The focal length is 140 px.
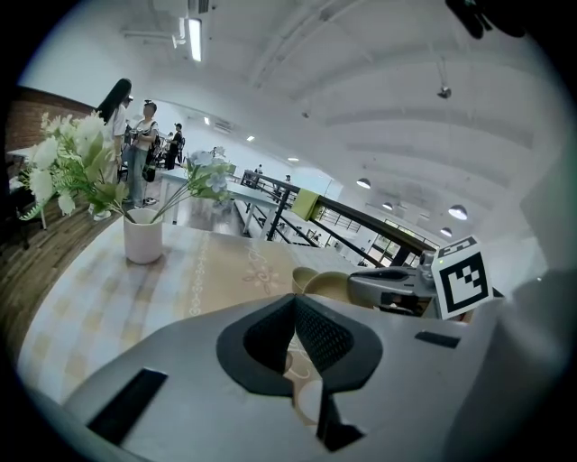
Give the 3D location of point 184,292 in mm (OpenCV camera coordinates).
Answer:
(-191, 114, 194)

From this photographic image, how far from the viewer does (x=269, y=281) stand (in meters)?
0.330

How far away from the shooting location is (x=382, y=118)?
2.369 metres

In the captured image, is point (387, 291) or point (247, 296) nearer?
point (387, 291)

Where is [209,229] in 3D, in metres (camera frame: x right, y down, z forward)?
(-1.171, 0.005, 1.784)

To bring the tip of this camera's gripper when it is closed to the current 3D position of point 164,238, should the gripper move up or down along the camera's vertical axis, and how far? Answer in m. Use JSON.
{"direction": "up", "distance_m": 0.029}

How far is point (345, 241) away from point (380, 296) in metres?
0.811

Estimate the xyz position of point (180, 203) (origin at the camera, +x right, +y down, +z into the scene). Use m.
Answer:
(-2.060, -0.481, 2.114)

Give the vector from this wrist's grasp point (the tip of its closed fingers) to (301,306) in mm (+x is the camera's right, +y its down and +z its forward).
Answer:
(-1, 2, -19)

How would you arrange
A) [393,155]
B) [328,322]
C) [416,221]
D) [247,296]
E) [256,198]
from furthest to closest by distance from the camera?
[416,221] > [393,155] > [256,198] > [247,296] > [328,322]

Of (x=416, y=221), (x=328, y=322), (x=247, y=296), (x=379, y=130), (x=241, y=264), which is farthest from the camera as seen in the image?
(x=416, y=221)

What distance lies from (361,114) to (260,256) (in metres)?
4.093

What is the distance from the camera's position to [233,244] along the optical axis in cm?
41.1

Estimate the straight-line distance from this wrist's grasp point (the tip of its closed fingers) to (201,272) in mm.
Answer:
254

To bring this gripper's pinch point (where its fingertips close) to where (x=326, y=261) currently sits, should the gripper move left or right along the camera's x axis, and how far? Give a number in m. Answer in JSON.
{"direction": "right", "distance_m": 0.152}

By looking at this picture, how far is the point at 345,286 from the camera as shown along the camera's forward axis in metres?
0.206

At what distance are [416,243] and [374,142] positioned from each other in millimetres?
4229

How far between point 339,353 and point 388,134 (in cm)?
450.1

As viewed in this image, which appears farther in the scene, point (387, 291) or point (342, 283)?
point (342, 283)

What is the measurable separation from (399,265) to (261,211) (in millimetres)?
1968

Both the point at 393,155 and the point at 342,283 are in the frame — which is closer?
the point at 342,283

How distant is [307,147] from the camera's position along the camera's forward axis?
3.836 meters

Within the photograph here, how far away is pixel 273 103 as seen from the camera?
281.6 centimetres

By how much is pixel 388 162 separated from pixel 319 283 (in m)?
5.304

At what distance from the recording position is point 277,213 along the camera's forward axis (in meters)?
1.679

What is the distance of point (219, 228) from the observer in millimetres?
1942

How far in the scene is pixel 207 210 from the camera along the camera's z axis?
7.699ft
